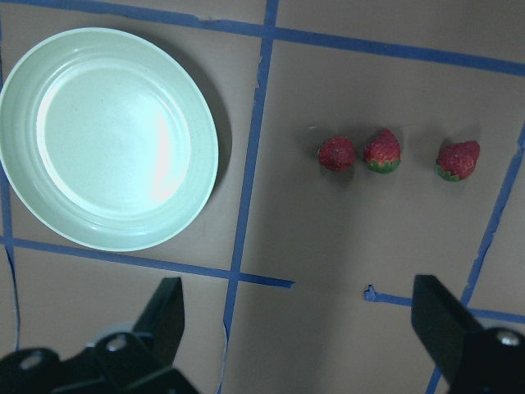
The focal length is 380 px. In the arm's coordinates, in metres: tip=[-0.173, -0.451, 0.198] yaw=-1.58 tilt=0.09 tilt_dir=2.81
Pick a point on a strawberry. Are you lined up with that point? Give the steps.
Strawberry: at (381, 155)
Going straight down, the gripper lands at: (292, 172)
Offset right in the image ~ 0.075 m
Offset up in the image ~ 0.021 m
Image right, in the arm's axes = (cos(yaw), sin(yaw)) = (cos(-1.58), sin(-1.58)) = (-0.009, -1.000)
Image up, in the arm's axes = (-sin(yaw), cos(yaw)) = (1.000, -0.009)
Move = offset right * image right + offset up * image up = 0.075 * (-0.009, -1.000) + 0.021 * (1.000, -0.009) = (0.020, -0.075) m
Target = tip + move = (-0.173, -0.451) + (0.020, -0.075) = (-0.153, -0.526) m
Length of the move = sqrt(0.020**2 + (-0.075)**2) = 0.078 m
Lined up (within 0.02 m)? 0.078 >= 0.02, so no
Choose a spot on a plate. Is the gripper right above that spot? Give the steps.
Plate: at (110, 151)
Going straight down, the gripper lands at: (292, 172)
Offset right in the image ~ -0.167 m
Offset up in the image ~ 0.022 m
Image right, in the arm's axes = (cos(yaw), sin(yaw)) = (cos(-1.58), sin(-1.58)) = (-0.009, -1.000)
Image up, in the arm's axes = (-sin(yaw), cos(yaw)) = (1.000, -0.009)
Move = offset right * image right + offset up * image up = -0.167 * (-0.009, -1.000) + 0.022 * (1.000, -0.009) = (0.024, 0.167) m
Target = tip + move = (-0.173, -0.451) + (0.024, 0.167) = (-0.149, -0.284) m
Length of the move = sqrt(0.024**2 + 0.167**2) = 0.169 m
Lined up (within 0.02 m)? 0.169 >= 0.02, so no
